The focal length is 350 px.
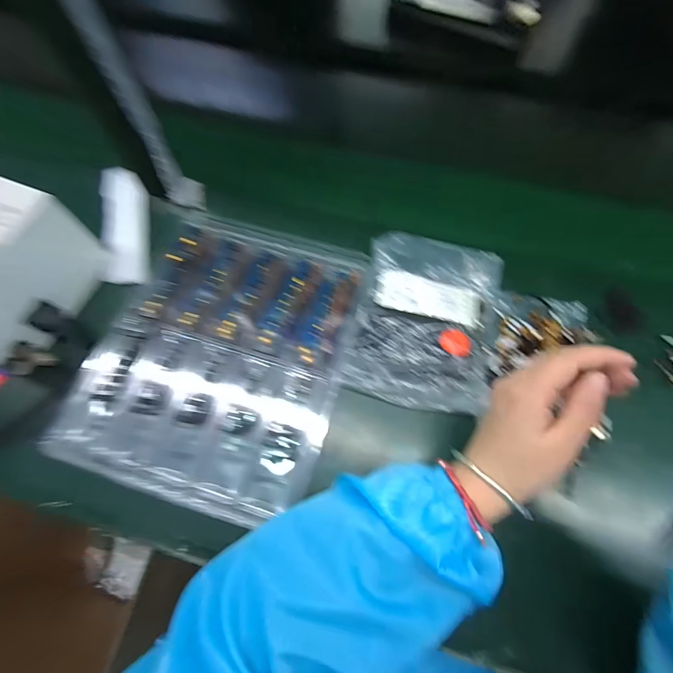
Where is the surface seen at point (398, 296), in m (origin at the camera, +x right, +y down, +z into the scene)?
(0.063, -0.041, 0.352)

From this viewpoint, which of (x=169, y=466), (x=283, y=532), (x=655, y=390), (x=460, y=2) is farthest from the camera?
(x=460, y=2)

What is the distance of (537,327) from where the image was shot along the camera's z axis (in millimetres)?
364

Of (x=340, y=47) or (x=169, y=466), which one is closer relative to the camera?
(x=169, y=466)

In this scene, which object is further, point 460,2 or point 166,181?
point 460,2

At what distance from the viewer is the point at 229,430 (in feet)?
1.023

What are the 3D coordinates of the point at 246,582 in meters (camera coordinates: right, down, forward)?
(-0.058, 0.159, 0.227)

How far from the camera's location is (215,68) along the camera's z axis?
2.812 feet

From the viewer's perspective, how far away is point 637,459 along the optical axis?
1.091ft

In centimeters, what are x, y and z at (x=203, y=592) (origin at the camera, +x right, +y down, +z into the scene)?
(-8.9, 17.2, 23.5)

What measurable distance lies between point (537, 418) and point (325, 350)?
188 mm

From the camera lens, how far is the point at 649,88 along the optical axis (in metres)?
0.796

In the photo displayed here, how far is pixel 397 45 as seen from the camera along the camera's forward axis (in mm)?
929

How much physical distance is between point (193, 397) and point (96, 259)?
20.7 centimetres

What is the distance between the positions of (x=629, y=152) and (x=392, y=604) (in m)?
1.138

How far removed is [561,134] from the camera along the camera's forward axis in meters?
0.949

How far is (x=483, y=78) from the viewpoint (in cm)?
95.6

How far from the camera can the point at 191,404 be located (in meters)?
0.322

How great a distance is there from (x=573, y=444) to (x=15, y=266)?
455mm

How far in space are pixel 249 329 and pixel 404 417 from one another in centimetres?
17.3

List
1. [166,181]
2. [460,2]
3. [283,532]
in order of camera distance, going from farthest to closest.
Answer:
[460,2], [166,181], [283,532]

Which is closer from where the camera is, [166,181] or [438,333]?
[438,333]

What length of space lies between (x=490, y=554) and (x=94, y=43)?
48.7 cm
